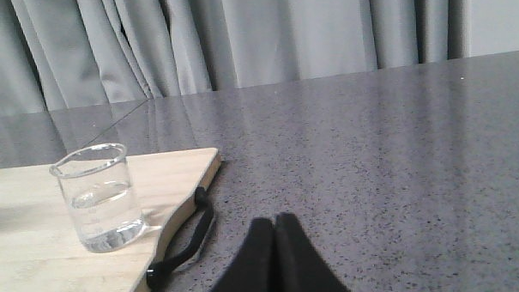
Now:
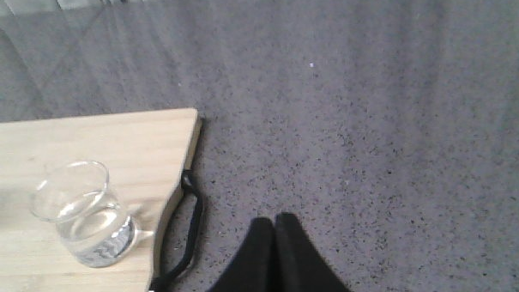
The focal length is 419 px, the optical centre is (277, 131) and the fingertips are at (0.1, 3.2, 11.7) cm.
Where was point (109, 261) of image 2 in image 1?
[114, 247]
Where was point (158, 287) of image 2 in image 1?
[158, 269]
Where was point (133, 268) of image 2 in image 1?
[136, 251]
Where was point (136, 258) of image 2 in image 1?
[141, 244]
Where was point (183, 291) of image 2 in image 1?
[183, 280]
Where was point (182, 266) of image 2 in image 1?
[185, 255]
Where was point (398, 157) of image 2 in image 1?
[413, 178]
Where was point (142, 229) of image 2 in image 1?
[151, 225]
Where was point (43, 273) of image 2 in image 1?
[46, 258]
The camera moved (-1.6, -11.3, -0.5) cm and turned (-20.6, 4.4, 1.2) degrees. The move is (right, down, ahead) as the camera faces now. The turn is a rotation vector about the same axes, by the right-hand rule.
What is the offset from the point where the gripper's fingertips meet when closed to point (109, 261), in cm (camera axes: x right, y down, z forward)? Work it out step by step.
Match in image 1: (114, 247)
Lens distortion: small
Without the rotation = (114, 247) rotated by (20.6, -4.4, -1.2) degrees = (83, 98)
Shift in y = 98 - 261 = -163 px
Pixels from centre = 98 - 131 = -33 px
Depth = (focal length * move down - pixels from centre * move ahead) / shift = (419 * (-11.3) - (-33) * (-0.5)) / (-163) = (-4734.7 - 16.5) / (-163) = -4751.2 / (-163) = 29.1 cm
Right of the camera = (x - centre x) * depth / focal length = (109 - 277) * 29.1 / 419 = -11.7 cm
Down from the camera = (y - centre y) * depth / focal length = (261 - 131) * 29.1 / 419 = 9.0 cm
Offset = (right, down, depth) - fingertips = (-11.7, 9.0, 29.1) - (0.1, 3.2, 11.7) = (-11.8, 5.8, 17.4) cm
Between the fingers? no
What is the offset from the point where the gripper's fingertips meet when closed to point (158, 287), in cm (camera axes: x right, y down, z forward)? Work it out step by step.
Match in image 1: (158, 269)
Lens distortion: small
Without the rotation = (158, 269) rotated by (20.6, -4.4, -1.2) degrees = (131, 118)
Shift in y = 118 - 287 = -169 px
Pixels from centre = 118 - 131 = -13 px
Depth = (focal length * move down - pixels from centre * move ahead) / shift = (419 * (-11.3) - (-13) * (-0.5)) / (-169) = (-4734.7 - 6.5) / (-169) = -4741.2 / (-169) = 28.1 cm
Right of the camera = (x - centre x) * depth / focal length = (158 - 277) * 28.1 / 419 = -8.0 cm
Down from the camera = (y - centre y) * depth / focal length = (287 - 131) * 28.1 / 419 = 10.5 cm
Offset = (right, down, depth) - fingertips = (-8.0, 10.5, 28.1) - (0.1, 3.2, 11.7) = (-8.1, 7.3, 16.4) cm
Between the fingers? no
